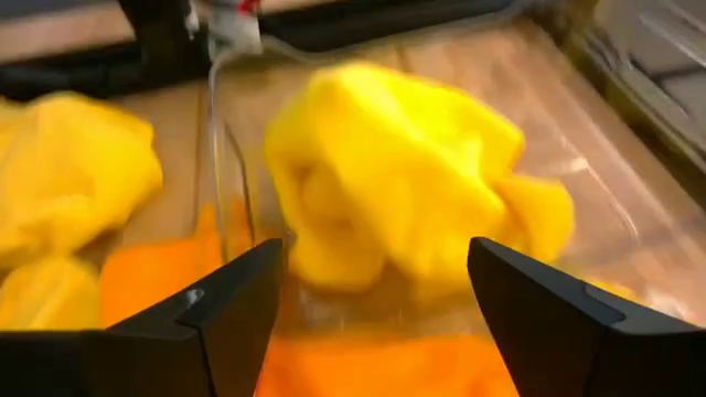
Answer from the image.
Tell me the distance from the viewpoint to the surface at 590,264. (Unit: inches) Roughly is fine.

9 in.

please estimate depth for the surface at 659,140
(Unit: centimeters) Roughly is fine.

27 cm.

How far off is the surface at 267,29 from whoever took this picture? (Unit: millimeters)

352 mm.

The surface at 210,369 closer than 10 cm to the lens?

Yes.

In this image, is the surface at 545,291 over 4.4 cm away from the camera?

Yes.

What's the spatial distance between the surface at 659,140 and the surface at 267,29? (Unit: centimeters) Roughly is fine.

35 cm.

